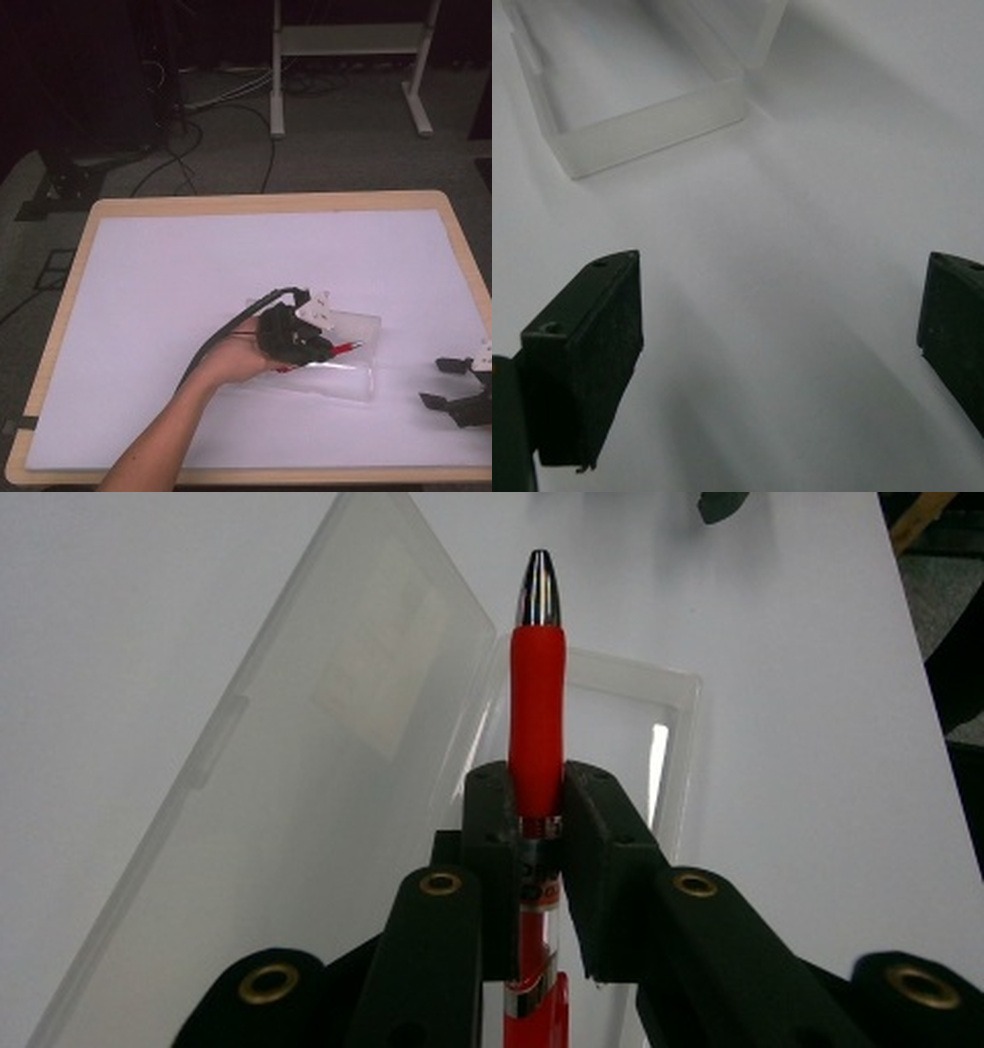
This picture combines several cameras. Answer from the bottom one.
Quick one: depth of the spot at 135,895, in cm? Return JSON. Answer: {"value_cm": 8.7}
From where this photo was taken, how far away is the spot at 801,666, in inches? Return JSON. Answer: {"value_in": 7.5}
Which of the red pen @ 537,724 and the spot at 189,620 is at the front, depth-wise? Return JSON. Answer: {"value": "red pen @ 537,724"}
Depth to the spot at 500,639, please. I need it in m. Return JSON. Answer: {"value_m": 0.204}
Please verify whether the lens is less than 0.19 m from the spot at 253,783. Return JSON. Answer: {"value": true}
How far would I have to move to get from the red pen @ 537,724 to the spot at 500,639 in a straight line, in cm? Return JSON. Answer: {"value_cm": 11.8}
